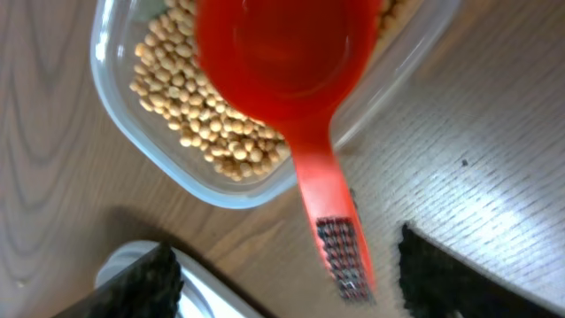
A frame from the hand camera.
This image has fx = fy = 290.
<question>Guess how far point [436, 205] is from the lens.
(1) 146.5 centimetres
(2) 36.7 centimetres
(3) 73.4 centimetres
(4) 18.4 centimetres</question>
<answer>(4) 18.4 centimetres</answer>
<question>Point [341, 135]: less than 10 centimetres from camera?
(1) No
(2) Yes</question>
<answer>(1) No</answer>
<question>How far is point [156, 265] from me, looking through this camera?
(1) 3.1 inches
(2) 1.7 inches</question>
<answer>(1) 3.1 inches</answer>
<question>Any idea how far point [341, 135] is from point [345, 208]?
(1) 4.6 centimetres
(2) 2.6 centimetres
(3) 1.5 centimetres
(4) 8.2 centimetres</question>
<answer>(4) 8.2 centimetres</answer>
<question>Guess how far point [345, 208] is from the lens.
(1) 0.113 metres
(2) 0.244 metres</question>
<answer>(1) 0.113 metres</answer>
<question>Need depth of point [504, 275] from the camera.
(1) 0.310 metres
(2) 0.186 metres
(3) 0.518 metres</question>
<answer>(2) 0.186 metres</answer>
